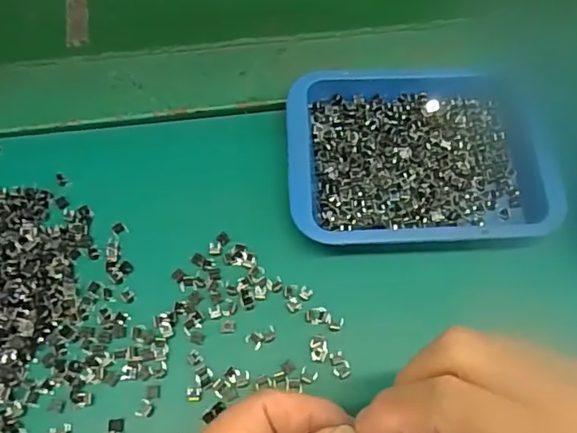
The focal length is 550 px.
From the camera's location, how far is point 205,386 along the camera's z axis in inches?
11.27

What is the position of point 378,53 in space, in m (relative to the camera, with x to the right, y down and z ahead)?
(0.062, -0.111, 0.371)

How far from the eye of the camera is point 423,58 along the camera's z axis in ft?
1.22

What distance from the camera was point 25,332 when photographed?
29.7cm

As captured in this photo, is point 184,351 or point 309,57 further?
point 309,57

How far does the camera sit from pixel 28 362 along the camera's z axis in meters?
0.29

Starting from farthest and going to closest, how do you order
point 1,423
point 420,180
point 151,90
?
1. point 151,90
2. point 420,180
3. point 1,423

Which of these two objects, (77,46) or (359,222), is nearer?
(359,222)

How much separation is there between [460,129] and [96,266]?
236mm

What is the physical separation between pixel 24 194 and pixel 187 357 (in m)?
0.14

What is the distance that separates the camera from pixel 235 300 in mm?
307

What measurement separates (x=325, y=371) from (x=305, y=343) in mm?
18

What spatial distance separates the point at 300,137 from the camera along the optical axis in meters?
0.33

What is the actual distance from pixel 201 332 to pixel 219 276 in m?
0.03

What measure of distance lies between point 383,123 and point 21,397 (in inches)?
9.94

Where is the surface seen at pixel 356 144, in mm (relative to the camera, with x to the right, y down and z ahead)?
(42, -44, 337)

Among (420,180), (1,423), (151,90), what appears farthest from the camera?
(151,90)

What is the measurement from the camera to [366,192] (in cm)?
32.6

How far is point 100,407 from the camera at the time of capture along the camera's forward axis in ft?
0.94

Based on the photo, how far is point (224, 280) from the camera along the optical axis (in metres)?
0.31

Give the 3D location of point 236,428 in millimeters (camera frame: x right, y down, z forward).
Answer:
(-19, 78, 204)

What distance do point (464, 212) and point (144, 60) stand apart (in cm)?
23.1

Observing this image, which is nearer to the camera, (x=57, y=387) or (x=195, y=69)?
(x=57, y=387)
